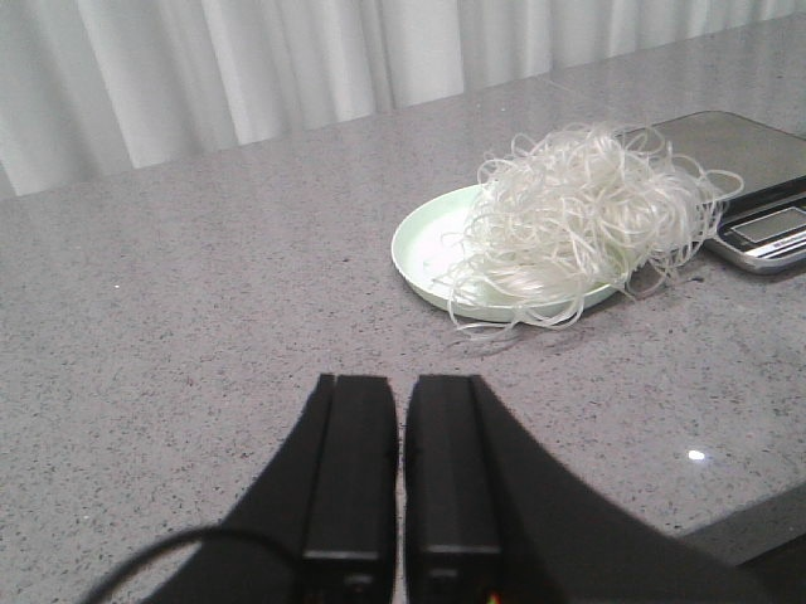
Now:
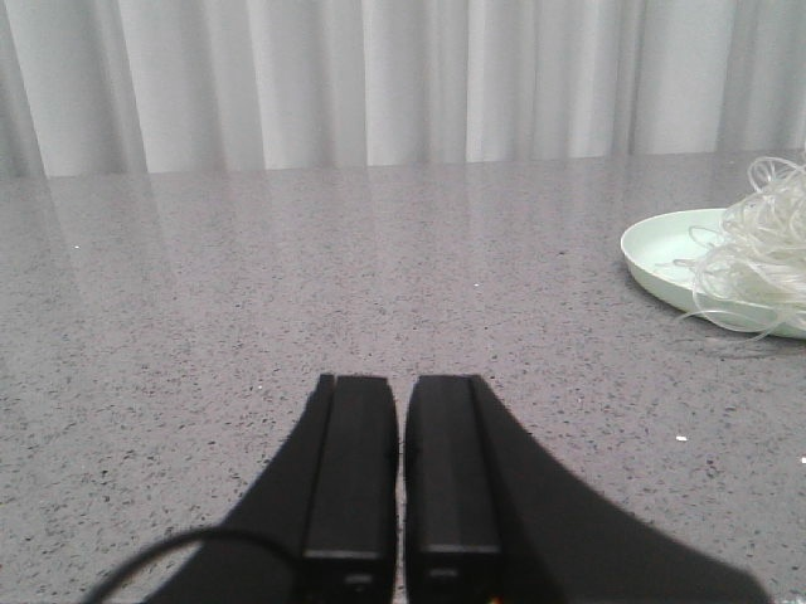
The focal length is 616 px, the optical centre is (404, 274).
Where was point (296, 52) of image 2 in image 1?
[13, 64]
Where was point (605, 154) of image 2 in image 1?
[370, 112]
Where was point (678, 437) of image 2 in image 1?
hidden
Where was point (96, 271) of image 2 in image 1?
out of view
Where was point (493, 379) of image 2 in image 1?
hidden
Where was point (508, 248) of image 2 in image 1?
[297, 266]
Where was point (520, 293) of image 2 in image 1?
[315, 323]
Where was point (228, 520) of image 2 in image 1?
on the gripper
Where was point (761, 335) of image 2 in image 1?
[508, 326]
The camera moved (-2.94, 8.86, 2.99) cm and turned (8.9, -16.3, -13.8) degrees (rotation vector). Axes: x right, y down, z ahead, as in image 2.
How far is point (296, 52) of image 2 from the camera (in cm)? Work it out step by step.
In image 1: (13, 64)
Lens distortion: small
Without the rotation = (13, 64) rotated by (-8.9, 16.3, 13.8) degrees = (275, 129)
Disparity in y = 129 - 52 = 77 px
Pixels from centre = 129 - 274 = -145 px
Depth = (focal length · move down - pixels from centre · move ahead) / disparity = (616 · 8.86 - (-145) · 2.99) / 77 = (5457.76 - (-433.55)) / 77 = 5891.31 / 77 = 76.5 cm
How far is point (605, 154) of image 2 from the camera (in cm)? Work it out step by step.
In image 1: (370, 112)
Lens distortion: small
Without the rotation = (370, 112) rotated by (-8.9, 16.3, 13.8) degrees = (574, 225)
Disparity in y = 225 - 154 = 71 px
Pixels from centre = 225 - 274 = -49 px
Depth = (focal length · move down - pixels from centre · move ahead) / disparity = (616 · 8.86 - (-49) · 2.99) / 71 = (5457.76 - (-146.51)) / 71 = 5604.27 / 71 = 78.9 cm
